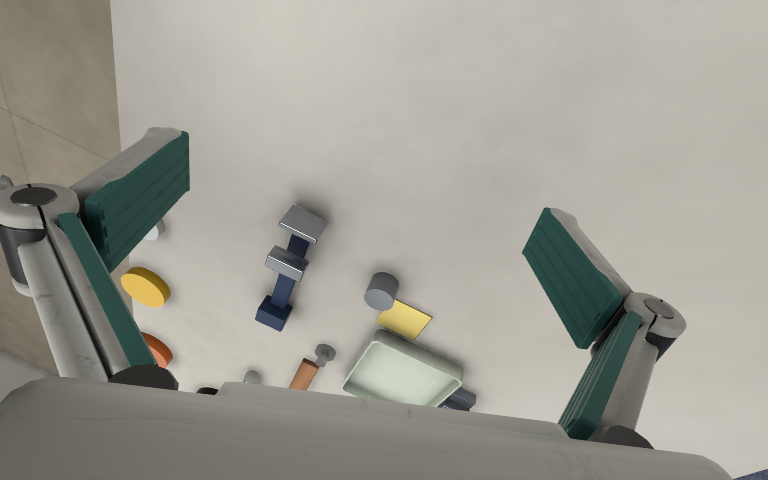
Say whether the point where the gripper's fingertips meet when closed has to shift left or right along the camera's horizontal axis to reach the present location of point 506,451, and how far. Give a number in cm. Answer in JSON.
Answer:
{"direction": "right", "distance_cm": 2.1}

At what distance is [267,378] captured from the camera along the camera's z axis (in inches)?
25.69

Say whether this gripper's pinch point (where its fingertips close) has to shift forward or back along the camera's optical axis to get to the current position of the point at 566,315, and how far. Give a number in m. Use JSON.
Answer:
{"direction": "back", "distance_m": 0.024}

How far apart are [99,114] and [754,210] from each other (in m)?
1.653

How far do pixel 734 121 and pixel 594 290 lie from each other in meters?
0.228

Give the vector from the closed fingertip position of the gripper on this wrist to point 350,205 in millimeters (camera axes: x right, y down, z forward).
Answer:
(-27, -15, 223)

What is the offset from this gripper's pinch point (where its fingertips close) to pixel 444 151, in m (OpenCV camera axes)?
(0.054, -0.054, 0.163)

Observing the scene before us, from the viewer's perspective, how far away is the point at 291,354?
0.589m

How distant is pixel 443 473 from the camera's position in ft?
0.159

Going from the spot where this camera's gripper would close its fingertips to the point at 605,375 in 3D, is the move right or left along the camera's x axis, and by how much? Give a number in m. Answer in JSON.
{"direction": "right", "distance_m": 0.057}

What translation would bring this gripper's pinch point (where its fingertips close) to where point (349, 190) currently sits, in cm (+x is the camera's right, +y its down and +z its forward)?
(-2.7, -2.8, 21.2)

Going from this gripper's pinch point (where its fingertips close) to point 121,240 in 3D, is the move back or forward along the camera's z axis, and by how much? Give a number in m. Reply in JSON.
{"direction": "back", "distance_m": 0.052}

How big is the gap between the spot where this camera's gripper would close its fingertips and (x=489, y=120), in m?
0.177

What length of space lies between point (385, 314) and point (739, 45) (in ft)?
1.217

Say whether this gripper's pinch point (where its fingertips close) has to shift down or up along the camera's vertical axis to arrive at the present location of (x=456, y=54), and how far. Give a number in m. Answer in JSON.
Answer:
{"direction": "up", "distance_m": 0.111}

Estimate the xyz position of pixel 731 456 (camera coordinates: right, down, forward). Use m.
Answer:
(0.401, 0.250, 0.475)

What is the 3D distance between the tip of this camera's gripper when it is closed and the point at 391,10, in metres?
0.177

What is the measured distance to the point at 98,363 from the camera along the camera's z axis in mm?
75

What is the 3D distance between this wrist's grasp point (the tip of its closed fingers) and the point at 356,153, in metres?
0.195

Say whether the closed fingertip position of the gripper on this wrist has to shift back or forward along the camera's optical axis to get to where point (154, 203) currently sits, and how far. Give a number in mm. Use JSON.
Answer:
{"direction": "back", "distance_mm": 35}
